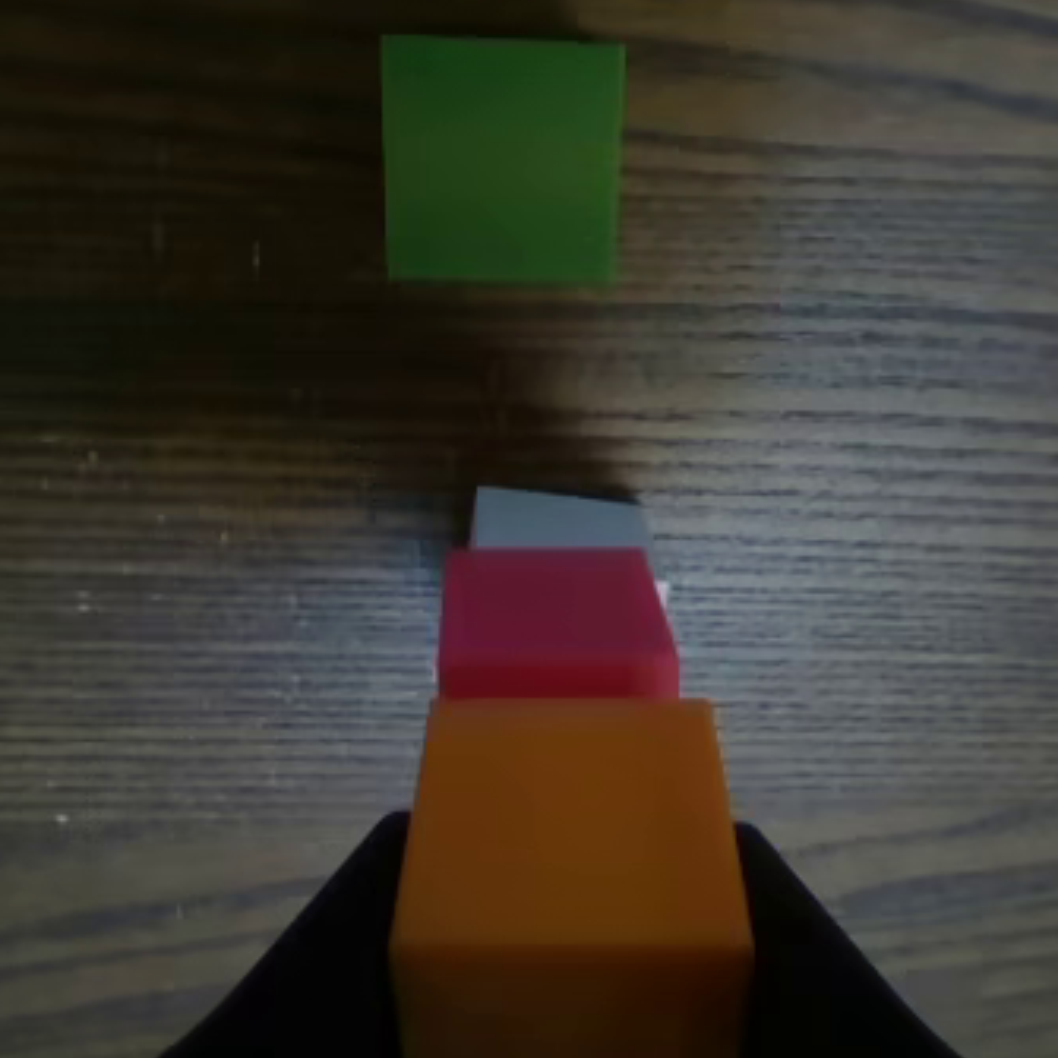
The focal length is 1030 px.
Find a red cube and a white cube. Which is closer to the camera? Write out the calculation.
Red cube: at (560, 620), depth ≈ 11.2 cm
White cube: at (560, 519), depth ≈ 15.1 cm
Comparison: 11.2 < 15.1
Closer: red cube
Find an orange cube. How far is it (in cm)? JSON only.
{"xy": [576, 860], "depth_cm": 7.8}
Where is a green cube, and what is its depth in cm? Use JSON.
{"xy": [503, 153], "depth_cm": 11.0}
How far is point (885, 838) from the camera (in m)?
0.186
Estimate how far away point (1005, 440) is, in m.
0.157
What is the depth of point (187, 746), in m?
0.168
